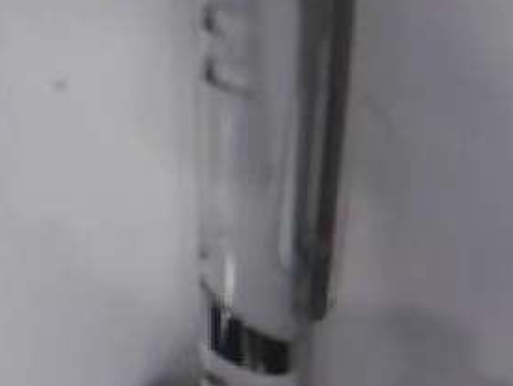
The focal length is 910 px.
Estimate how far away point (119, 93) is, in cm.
9.9
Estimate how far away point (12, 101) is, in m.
0.099
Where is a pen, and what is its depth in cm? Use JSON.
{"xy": [254, 299], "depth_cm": 9.9}
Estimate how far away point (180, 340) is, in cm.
11.2
